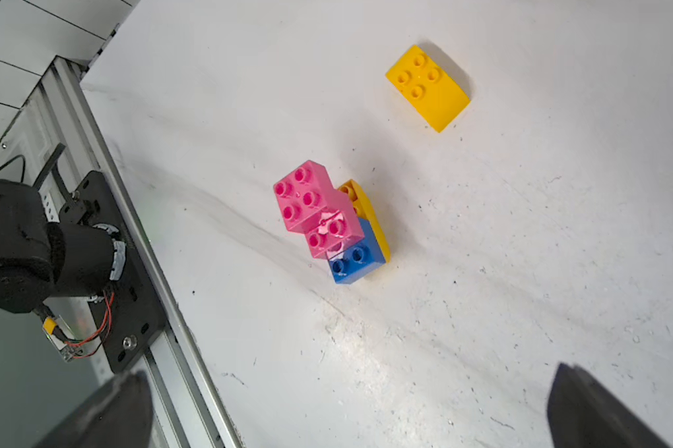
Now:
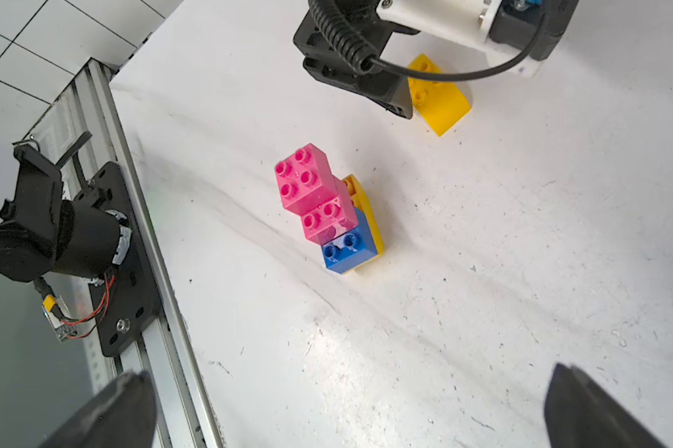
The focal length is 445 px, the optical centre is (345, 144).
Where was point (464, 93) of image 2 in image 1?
[462, 86]
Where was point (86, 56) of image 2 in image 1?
[51, 55]
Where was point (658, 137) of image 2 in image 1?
[664, 127]
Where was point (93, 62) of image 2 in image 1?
[59, 60]
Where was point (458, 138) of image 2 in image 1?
[459, 134]
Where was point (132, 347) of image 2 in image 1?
[141, 362]
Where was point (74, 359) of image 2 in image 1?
[83, 377]
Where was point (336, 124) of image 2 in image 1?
[330, 122]
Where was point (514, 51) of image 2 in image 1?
moved
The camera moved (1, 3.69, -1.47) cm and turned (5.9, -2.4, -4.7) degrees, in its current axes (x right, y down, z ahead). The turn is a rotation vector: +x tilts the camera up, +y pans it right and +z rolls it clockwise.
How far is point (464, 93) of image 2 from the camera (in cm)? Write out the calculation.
In image 1: (462, 86)
Lens distortion: small
With the camera's turn undone = (462, 86) rotated by (-5.9, 2.4, 4.7) degrees = (484, 142)
Disparity in y = 142 - 93 = 49 px
Pixels from centre = 142 - 144 = -2 px
Depth = (focal length · move down - pixels from centre · move ahead) / disparity = (445 · 3.69 - (-2) · (-1.47)) / 49 = (1642.05 - 2.94) / 49 = 1639.11 / 49 = 33.5 cm
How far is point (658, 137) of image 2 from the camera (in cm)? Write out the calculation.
In image 1: (664, 127)
Lens distortion: small
With the camera's turn undone = (664, 127) rotated by (-5.9, 2.4, 4.7) degrees = (693, 201)
Disparity in y = 201 - 137 = 64 px
Pixels from centre = 201 - 144 = 57 px
Depth = (focal length · move down - pixels from centre · move ahead) / disparity = (445 · 3.69 - 57 · (-1.47)) / 64 = (1642.05 - (-83.79)) / 64 = 1725.84 / 64 = 27.0 cm
